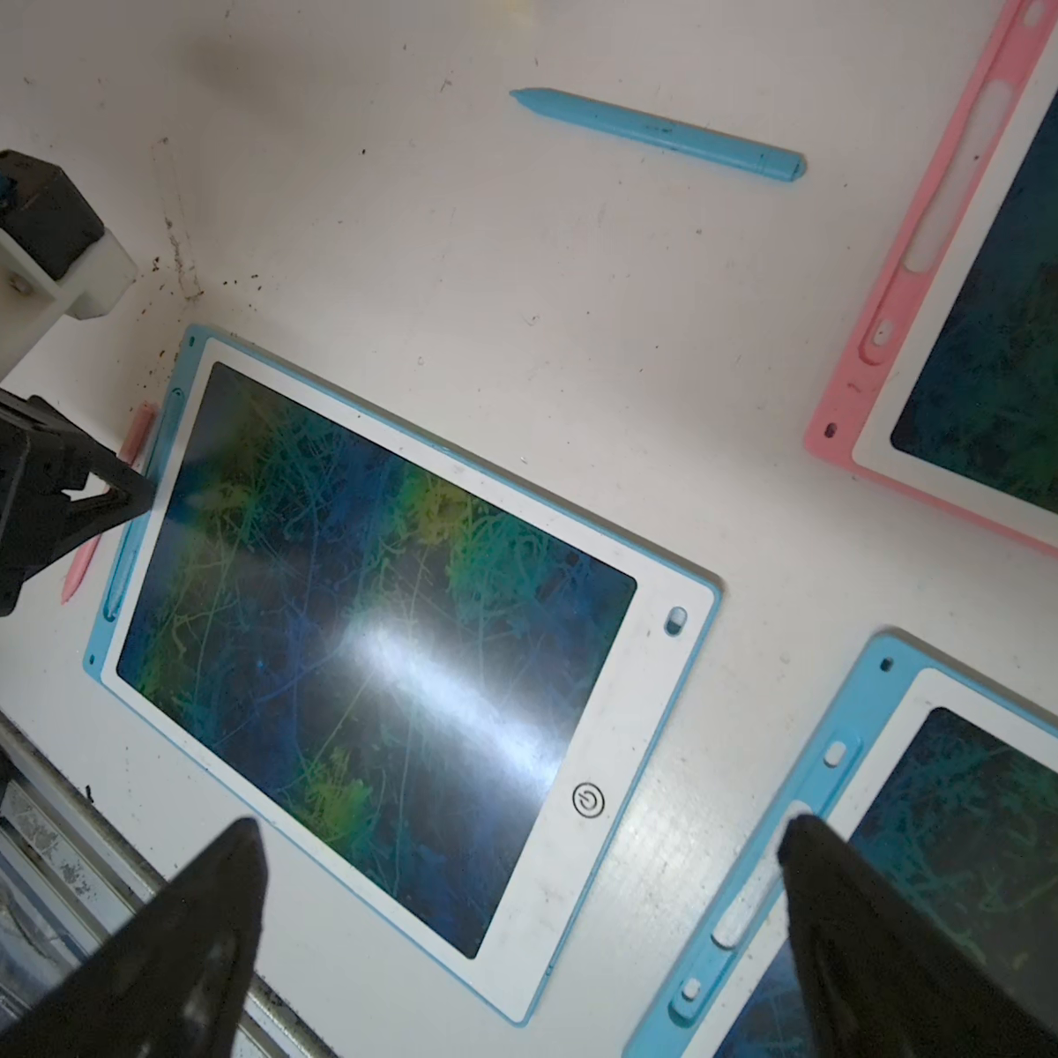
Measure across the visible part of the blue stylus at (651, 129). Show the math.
True size: about 12.2 cm
Edges: (511, 93), (804, 170)
Apparent size = sqrt((804 - 511)^2 + (170 - 93)^2) = 303 px
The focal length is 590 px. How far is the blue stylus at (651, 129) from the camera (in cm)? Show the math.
Depth = focal length * true size / apparent size = 590 * 12.2 / 303 = 23.8 cm
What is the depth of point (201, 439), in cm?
30.3
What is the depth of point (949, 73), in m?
0.199
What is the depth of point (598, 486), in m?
0.237
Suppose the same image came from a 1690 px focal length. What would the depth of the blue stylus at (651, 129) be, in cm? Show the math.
Depth = focal length * true size / apparent size = 1690 * 12.2 / 303 = 68.0 cm
